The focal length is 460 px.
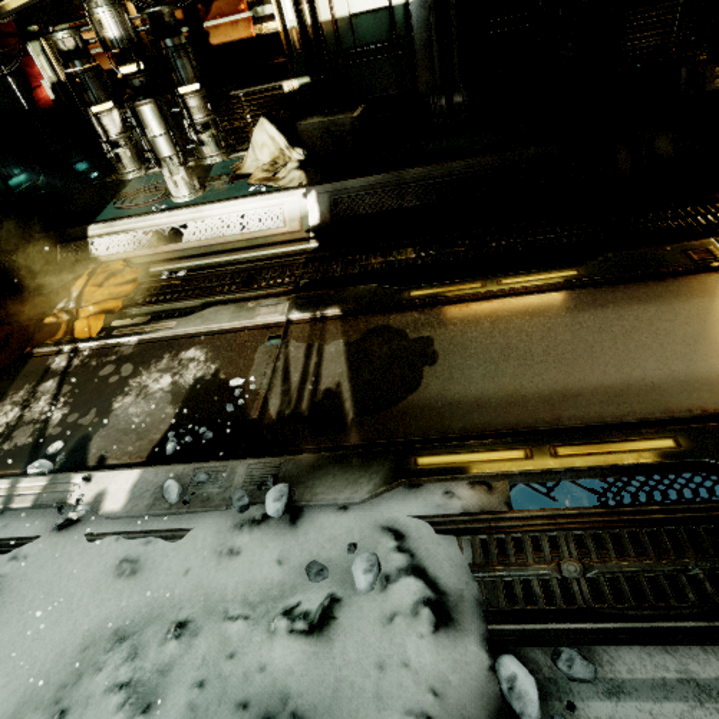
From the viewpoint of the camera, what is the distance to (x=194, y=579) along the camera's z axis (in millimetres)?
2396

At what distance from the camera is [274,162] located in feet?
19.4

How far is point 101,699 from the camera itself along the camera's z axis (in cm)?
190

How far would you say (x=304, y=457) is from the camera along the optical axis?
9.39 feet

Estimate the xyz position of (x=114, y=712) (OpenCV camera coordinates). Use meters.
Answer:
(-0.93, 1.34, 1.83)

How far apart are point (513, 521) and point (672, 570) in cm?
67

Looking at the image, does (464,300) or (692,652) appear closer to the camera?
(692,652)

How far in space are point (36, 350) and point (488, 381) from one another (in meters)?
4.27

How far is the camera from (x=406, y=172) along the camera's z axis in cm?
504

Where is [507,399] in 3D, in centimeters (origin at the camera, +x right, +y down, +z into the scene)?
(95, 25, 293)

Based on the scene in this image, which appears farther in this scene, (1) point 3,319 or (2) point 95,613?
(1) point 3,319

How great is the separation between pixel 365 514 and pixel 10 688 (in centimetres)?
177

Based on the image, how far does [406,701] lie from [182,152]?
5699 mm

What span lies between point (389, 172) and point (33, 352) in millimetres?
4107

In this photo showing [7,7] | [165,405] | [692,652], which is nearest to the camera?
[692,652]

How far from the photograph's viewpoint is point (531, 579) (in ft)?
6.94

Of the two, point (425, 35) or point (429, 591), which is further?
point (425, 35)

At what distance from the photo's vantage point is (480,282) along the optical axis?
3864mm

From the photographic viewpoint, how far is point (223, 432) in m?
3.22

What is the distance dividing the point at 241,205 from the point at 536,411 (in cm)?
416

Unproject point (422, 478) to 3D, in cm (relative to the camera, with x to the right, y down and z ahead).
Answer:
(35, 66, 258)

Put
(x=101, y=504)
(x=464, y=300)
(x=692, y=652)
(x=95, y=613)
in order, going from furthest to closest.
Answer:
(x=464, y=300)
(x=101, y=504)
(x=95, y=613)
(x=692, y=652)

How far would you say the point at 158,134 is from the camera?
17.1 ft
